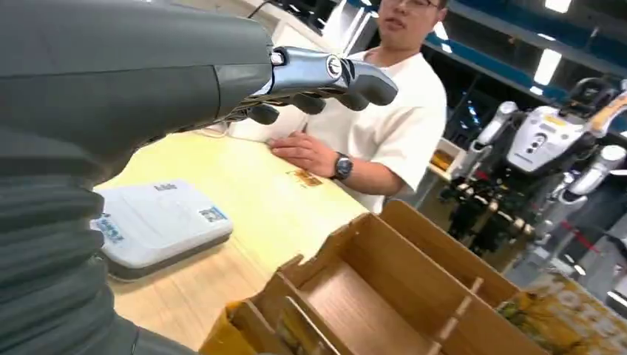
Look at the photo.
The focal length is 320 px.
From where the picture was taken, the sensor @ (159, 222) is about 10.3 in away.
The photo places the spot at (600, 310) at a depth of 7.2 in.
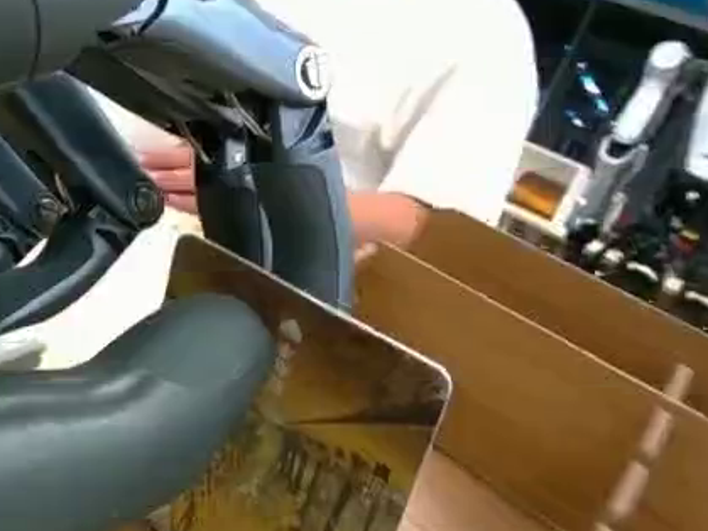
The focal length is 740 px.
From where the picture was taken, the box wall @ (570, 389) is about 8.9 in away.
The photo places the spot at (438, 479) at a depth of 9.3 in.
